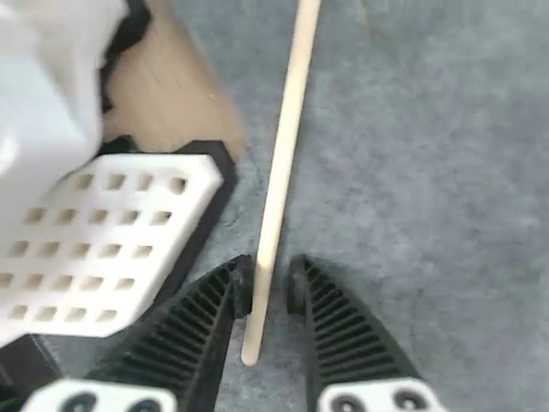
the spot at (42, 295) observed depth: 12.6 cm
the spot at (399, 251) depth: 12.4 cm
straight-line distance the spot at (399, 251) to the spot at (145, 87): 10.2 cm
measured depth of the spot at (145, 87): 13.5 cm
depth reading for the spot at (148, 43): 13.3 cm
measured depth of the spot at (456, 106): 11.4 cm
